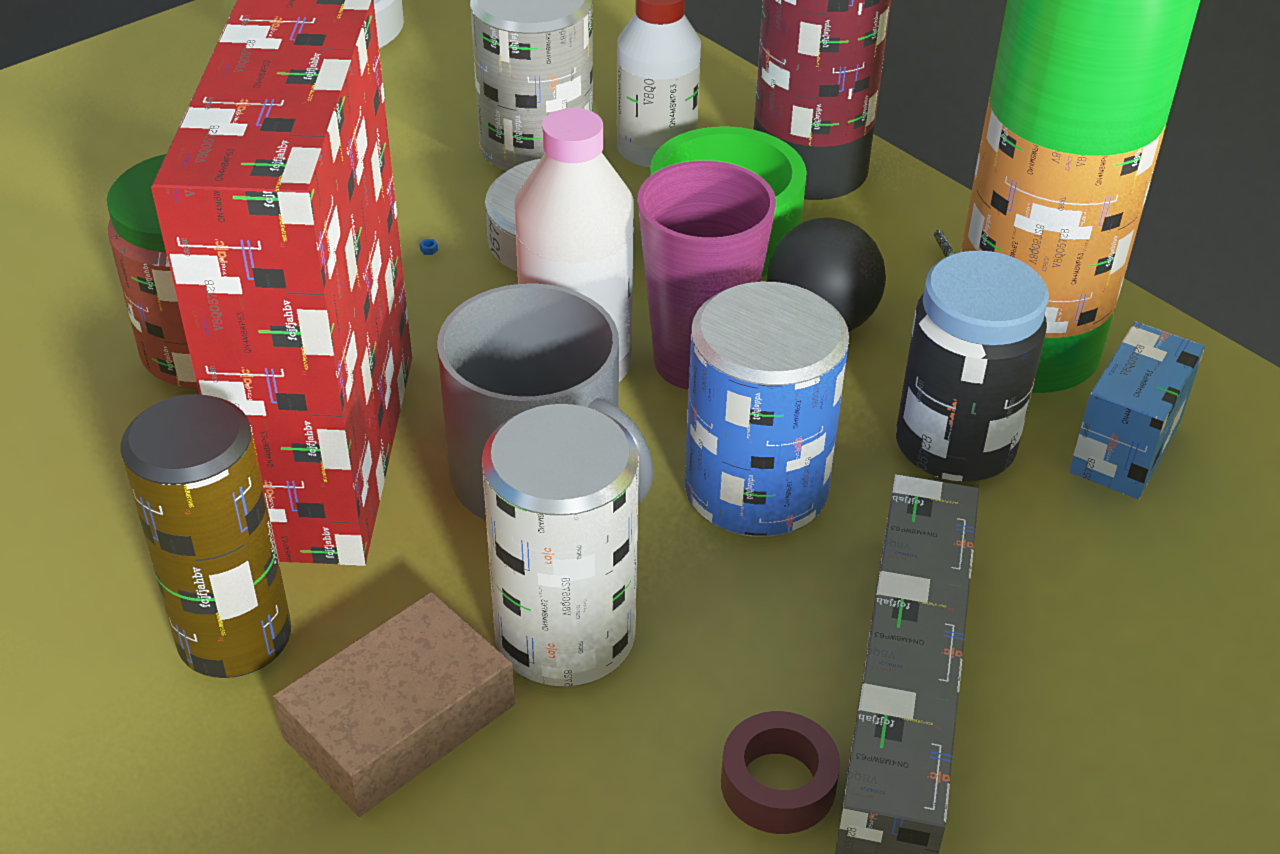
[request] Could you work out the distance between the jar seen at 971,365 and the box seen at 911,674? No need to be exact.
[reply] Roughly 17 cm
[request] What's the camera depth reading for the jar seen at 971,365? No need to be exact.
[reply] Roughly 79 cm
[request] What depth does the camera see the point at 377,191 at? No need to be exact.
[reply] Roughly 79 cm
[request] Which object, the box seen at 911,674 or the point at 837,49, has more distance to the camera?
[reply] The point at 837,49
